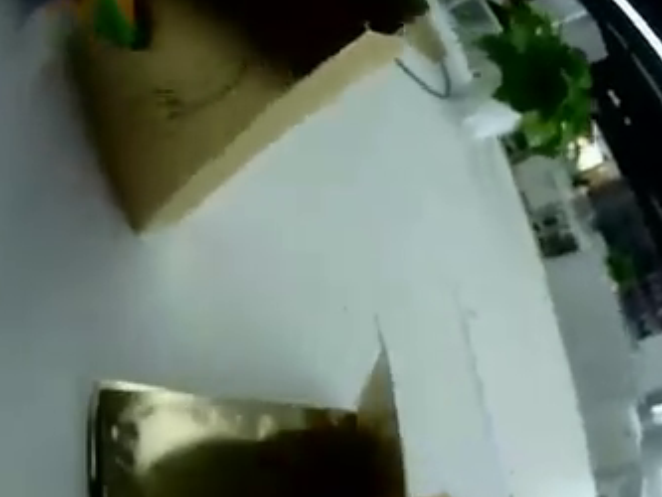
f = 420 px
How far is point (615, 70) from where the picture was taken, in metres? 4.291 metres.
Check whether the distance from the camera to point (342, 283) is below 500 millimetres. Yes.
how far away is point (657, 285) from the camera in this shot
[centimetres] 409.7 centimetres.
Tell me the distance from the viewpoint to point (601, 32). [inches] 165.7 inches.
